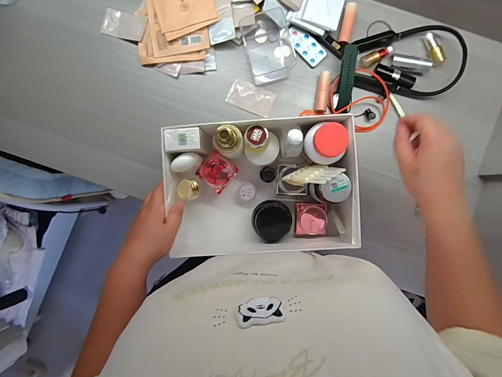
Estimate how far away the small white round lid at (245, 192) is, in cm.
52.6
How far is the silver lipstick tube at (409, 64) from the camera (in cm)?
51.9
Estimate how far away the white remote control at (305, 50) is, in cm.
53.5
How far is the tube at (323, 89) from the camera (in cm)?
53.0
